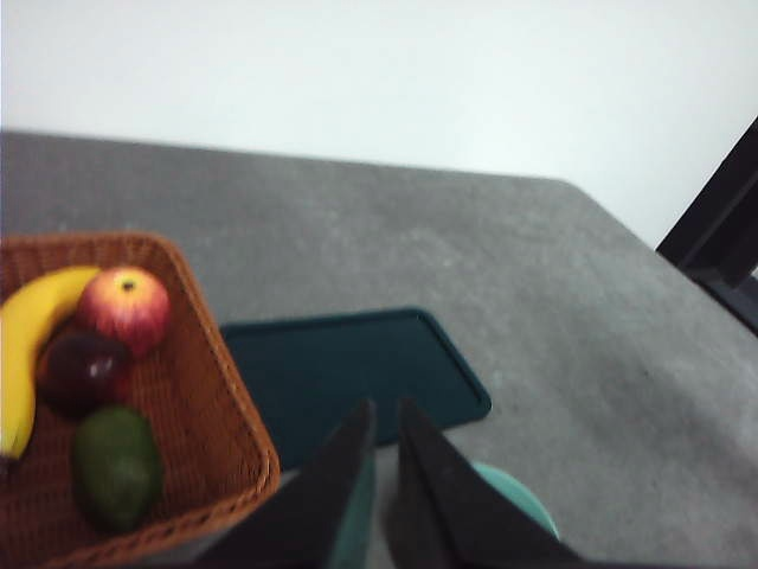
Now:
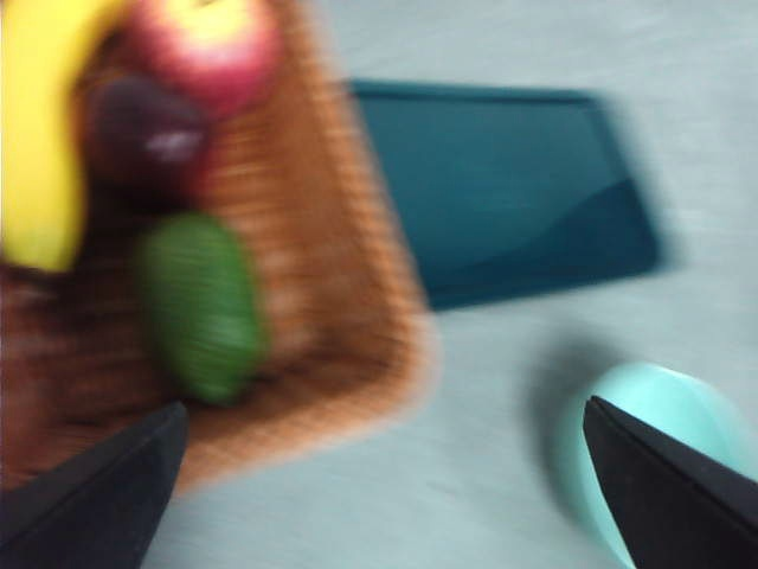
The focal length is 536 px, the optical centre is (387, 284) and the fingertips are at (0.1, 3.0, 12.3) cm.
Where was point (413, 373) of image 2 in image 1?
[275, 480]
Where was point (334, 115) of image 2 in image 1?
[211, 336]
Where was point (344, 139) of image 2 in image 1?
[217, 348]
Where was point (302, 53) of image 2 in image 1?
[191, 305]
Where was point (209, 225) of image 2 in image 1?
[124, 410]
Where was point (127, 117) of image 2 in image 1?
[72, 354]
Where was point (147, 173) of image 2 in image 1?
[83, 386]
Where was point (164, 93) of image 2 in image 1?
[99, 338]
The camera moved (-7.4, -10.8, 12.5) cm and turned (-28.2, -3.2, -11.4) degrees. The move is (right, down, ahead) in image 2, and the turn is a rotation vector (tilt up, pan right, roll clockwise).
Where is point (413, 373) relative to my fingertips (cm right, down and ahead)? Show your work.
In image 1: (275, 480)
Lens distortion: small
With the camera's turn undone = (275, 480) rotated by (28.2, 3.2, 11.4) degrees = (302, 187)
Parallax in y = 187 - 373 = -186 px
Pixels from centre = 187 - 284 = -97 px
Depth = (focal length * move down - pixels from centre * move ahead) / parallax = (536 * (-10.8) - (-97) * 12.5) / (-186) = (-5788.8 - (-1212.5)) / (-186) = -4576.3 / (-186) = 24.6 cm
Right of the camera = (x - centre x) * depth / focal length = (413 - 387) * 24.6 / 536 = 1.2 cm
Down from the camera = (y - centre y) * depth / focal length = (373 - 284) * 24.6 / 536 = 4.1 cm
Offset = (right, down, depth) - fingertips = (1.2, 4.1, 24.6) - (0.1, 3.0, 12.3) = (1.1, 1.1, 12.3) cm
Between the fingers? no
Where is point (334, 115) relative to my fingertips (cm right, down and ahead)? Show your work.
In image 1: (211, 336)
Lens distortion: small
With the camera's turn undone = (211, 336) rotated by (28.2, 3.2, 11.4) degrees = (250, 26)
Parallax in y = 26 - 115 = -89 px
Pixels from centre = 26 - 284 = -258 px
Depth = (focal length * move down - pixels from centre * move ahead) / parallax = (536 * (-10.8) - (-258) * 12.5) / (-89) = (-5788.8 - (-3225)) / (-89) = -2563.8 / (-89) = 28.8 cm
Right of the camera = (x - centre x) * depth / focal length = (334 - 387) * 28.8 / 536 = -2.8 cm
Down from the camera = (y - centre y) * depth / focal length = (115 - 284) * 28.8 / 536 = -9.1 cm
Offset = (right, down, depth) - fingertips = (-2.8, -9.1, 28.8) - (0.1, 3.0, 12.3) = (-2.9, -12.1, 16.5) cm
Between the fingers? no
